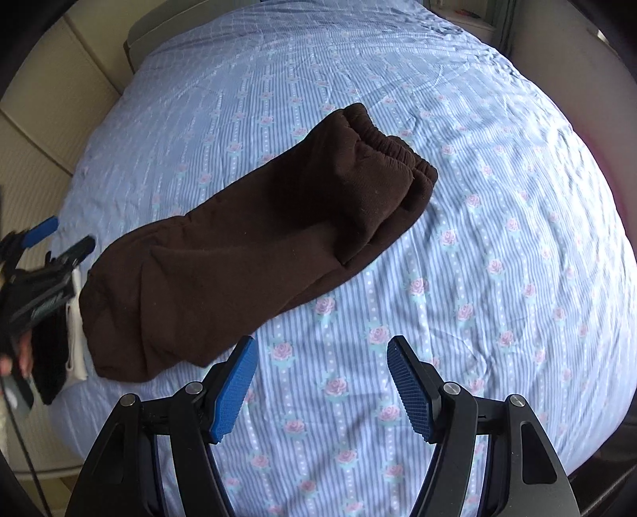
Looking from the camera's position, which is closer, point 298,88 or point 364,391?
point 364,391

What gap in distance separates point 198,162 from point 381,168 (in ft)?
1.01

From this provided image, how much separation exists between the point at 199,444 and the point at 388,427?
0.768 feet

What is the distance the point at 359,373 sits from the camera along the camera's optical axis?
0.786ft

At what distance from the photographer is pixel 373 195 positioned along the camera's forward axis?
0.696 feet

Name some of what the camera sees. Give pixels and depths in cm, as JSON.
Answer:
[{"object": "bed sheet", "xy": [497, 222], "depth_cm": 25.1}, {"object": "pants", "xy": [254, 254], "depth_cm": 24.3}]

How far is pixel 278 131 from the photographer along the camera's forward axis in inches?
13.17

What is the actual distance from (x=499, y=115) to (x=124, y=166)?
0.82 meters

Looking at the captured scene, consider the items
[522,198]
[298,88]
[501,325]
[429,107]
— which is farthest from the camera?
[298,88]

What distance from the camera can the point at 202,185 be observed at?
330mm

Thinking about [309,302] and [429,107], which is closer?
[309,302]

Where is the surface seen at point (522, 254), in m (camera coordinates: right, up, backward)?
(0.259, 0.025, -0.236)

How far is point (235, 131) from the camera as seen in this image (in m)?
0.35

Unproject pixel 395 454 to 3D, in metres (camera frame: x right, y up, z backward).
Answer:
(0.083, -0.201, -0.209)

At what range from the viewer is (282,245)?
241mm

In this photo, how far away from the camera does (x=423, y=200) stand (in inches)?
9.27

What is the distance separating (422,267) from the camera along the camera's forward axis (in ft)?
0.84

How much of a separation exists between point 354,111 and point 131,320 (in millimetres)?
360
